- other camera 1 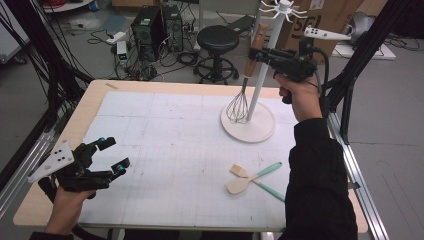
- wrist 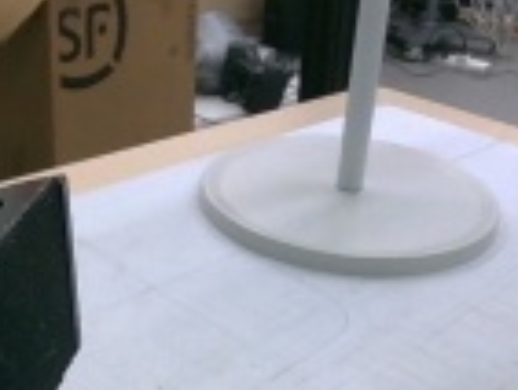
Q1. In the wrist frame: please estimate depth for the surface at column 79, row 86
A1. 1.88 metres

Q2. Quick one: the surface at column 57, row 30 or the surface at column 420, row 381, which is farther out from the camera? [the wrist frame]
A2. the surface at column 57, row 30

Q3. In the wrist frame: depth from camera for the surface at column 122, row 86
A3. 2.00 metres

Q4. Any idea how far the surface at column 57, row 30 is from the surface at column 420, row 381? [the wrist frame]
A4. 1.56 metres

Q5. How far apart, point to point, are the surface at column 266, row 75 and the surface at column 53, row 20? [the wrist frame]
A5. 0.99 metres

